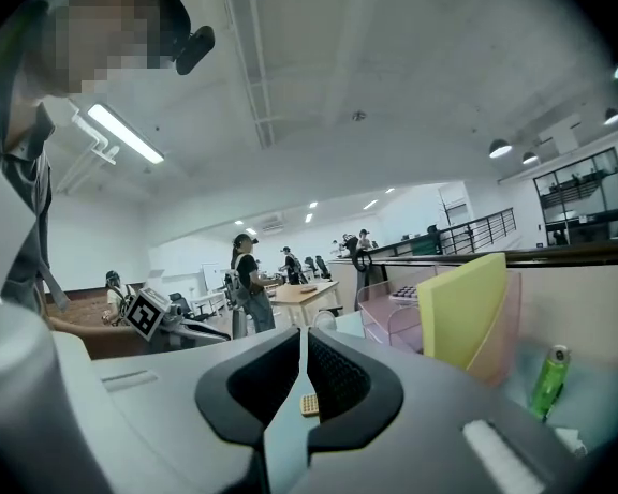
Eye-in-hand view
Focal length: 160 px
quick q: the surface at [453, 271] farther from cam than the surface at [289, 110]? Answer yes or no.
No.

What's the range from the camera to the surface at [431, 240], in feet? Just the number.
10

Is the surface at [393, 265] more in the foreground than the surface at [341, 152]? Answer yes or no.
Yes.

